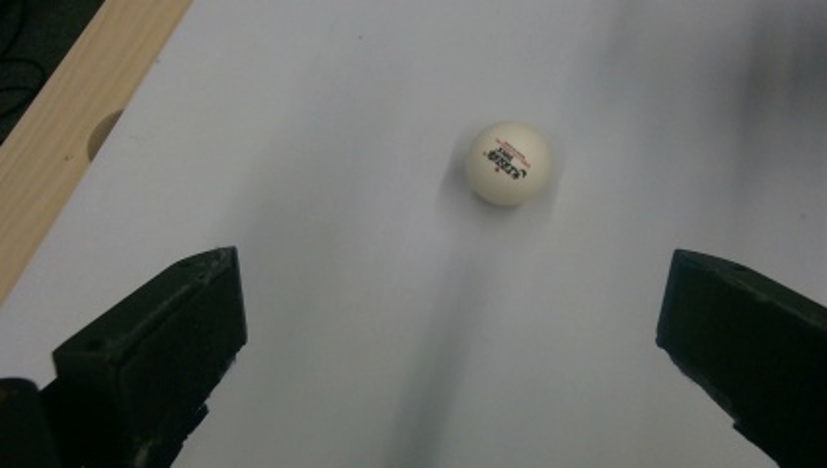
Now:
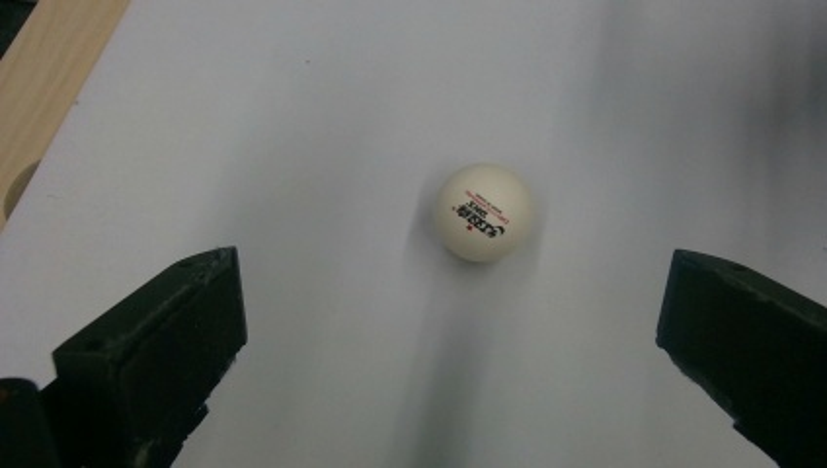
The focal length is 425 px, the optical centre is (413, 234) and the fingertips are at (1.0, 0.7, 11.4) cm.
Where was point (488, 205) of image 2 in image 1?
[514, 150]
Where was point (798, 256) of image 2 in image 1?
[781, 221]
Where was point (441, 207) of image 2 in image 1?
[474, 153]
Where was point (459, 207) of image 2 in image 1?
[489, 152]
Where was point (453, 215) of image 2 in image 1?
[484, 159]
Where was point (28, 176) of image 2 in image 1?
[109, 125]
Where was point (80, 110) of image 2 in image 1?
[160, 68]
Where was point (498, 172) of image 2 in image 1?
[522, 128]
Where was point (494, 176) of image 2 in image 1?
[519, 131]
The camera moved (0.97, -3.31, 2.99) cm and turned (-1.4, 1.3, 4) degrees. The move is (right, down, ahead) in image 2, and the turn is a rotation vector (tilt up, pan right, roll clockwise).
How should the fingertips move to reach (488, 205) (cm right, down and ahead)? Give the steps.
Same point in image 1: (514, 150)
Lens distortion: small
Without the rotation = (514, 150) rotated by (1.4, -1.3, -4) degrees = (498, 133)
Shift in y = 133 - 205 = -72 px
Pixels from centre = 133 - 234 = -101 px
Depth = (focal length * move down - pixels from centre * move ahead) / shift = (425 * (-3.31) - (-101) * 2.99) / (-72) = (-1406.75 - (-301.99)) / (-72) = -1104.76 / (-72) = 15.3 cm
Right of the camera = (x - centre x) * depth / focal length = (488 - 413) * 15.3 / 425 = 2.7 cm
Down from the camera = (y - centre y) * depth / focal length = (205 - 234) * 15.3 / 425 = -1.0 cm
From the fingertips = (right, down, depth) - fingertips = (2.7, -1.0, 15.3) - (1.0, 0.7, 11.4) = (1.7, -1.7, 3.9) cm
Would the fingertips close on that exact spot? no
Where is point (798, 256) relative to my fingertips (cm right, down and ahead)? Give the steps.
Same point in image 1: (781, 221)
Lens distortion: small
Without the rotation = (781, 221) rotated by (1.4, -1.3, -4) degrees = (763, 186)
Shift in y = 186 - 256 = -70 px
Pixels from centre = 186 - 234 = -48 px
Depth = (focal length * move down - pixels from centre * move ahead) / shift = (425 * (-3.31) - (-48) * 2.99) / (-70) = (-1406.75 - (-143.52)) / (-70) = -1263.23 / (-70) = 18.0 cm
Right of the camera ~ 16.5 cm
Down from the camera ~ 0.9 cm
From the fingertips = (right, down, depth) - fingertips = (16.5, 0.9, 18.0) - (1.0, 0.7, 11.4) = (15.5, 0.2, 6.6) cm
Would the fingertips close on that exact spot? no
